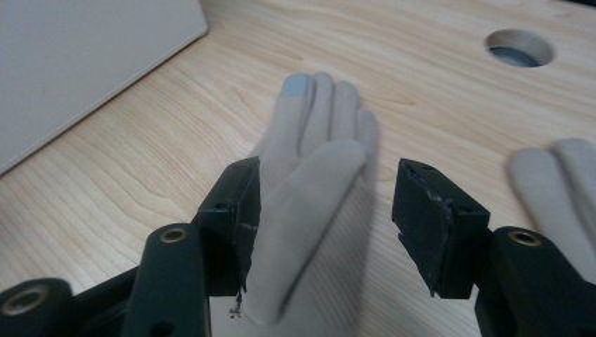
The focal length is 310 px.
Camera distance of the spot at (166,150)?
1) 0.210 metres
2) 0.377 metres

1

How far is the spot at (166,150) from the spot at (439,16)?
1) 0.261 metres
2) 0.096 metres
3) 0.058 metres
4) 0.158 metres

1

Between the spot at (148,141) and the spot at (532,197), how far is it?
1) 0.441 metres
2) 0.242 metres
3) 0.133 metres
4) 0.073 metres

2

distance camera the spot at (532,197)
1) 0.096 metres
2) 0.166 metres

2

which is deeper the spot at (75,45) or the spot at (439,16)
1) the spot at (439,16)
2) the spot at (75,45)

1

